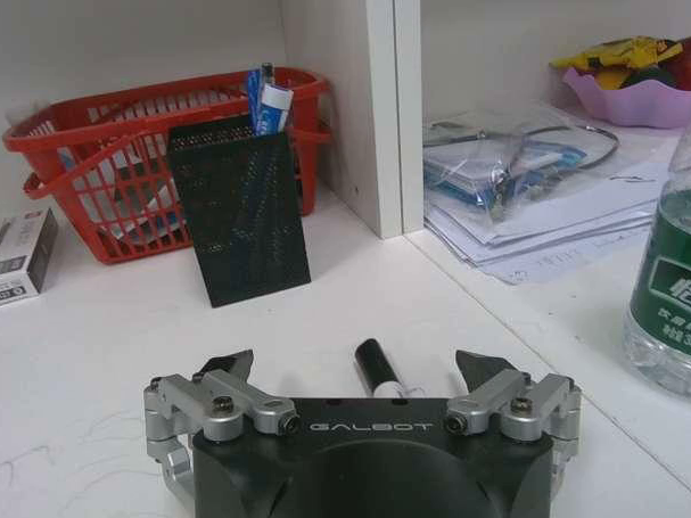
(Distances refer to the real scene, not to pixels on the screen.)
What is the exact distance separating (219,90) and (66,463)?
15.16 inches

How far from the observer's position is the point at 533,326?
0.841ft

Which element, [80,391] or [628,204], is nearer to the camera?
[80,391]

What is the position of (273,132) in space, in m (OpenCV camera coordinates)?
(-0.043, -0.076, 0.268)

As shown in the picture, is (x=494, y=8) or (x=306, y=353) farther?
(x=494, y=8)

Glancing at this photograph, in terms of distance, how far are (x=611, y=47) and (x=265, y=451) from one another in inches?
25.57

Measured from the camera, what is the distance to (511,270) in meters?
0.30

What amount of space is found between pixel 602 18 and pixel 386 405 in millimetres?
696

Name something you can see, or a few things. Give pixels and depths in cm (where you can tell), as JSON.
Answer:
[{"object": "black pen", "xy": [376, 369], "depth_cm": 21.9}, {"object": "blue pen", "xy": [253, 92], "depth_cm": 27.0}, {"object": "water bottle", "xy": [669, 289]}, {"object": "black mesh holder", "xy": [243, 214]}]

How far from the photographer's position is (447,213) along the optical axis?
1.172 ft

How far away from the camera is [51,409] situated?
23.6cm

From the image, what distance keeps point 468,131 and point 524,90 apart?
0.799 ft

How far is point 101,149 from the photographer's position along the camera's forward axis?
30.3 cm

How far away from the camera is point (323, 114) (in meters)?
0.41

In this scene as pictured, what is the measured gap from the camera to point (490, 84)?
601 mm

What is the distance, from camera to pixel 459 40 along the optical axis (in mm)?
558

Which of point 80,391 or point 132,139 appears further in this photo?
point 132,139

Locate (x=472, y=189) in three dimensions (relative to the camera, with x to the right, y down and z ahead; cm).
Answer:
(10.1, -5.5, 35.6)
